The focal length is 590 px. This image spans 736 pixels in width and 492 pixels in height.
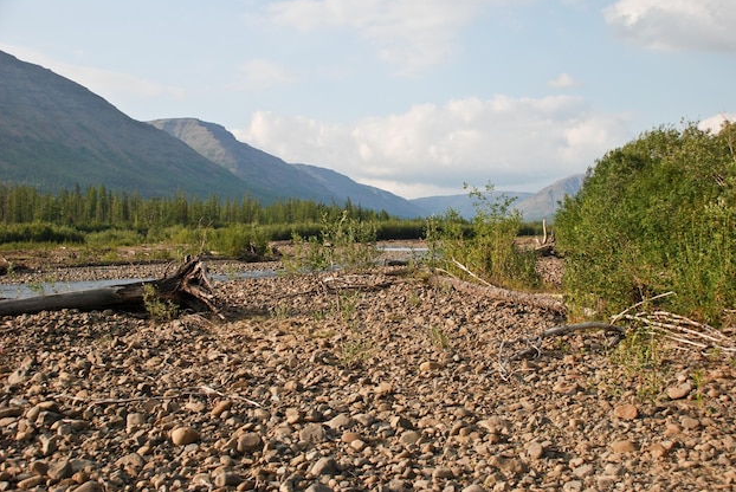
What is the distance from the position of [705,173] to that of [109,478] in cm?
2514

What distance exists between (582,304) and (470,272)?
4.73m

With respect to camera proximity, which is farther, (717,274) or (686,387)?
(717,274)

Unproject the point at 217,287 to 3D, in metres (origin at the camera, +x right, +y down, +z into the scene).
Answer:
(-5.03, 1.40, 19.80)

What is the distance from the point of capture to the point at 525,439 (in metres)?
5.84

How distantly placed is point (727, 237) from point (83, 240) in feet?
176

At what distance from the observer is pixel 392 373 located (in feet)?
27.1

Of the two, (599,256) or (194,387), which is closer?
(194,387)

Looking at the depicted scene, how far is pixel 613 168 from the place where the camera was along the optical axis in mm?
38870

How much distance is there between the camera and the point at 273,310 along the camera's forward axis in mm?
14111

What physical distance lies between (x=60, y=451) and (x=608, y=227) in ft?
30.9

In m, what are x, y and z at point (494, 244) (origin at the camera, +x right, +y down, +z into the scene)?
(3.17, -0.04, 14.95)

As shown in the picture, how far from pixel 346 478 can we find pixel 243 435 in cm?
132

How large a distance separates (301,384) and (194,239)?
4195 centimetres

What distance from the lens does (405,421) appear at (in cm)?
638

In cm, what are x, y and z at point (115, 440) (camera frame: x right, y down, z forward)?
(-263, 203, 619)

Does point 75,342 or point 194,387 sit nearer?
point 194,387

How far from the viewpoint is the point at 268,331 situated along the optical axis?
1162cm

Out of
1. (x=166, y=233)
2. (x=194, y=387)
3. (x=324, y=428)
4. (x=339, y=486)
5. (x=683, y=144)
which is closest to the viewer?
(x=339, y=486)

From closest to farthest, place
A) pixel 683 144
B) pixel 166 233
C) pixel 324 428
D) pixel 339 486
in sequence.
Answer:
pixel 339 486 < pixel 324 428 < pixel 683 144 < pixel 166 233

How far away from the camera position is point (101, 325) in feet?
39.1

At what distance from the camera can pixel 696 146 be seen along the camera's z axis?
108ft

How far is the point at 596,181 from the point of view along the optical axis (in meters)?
36.2
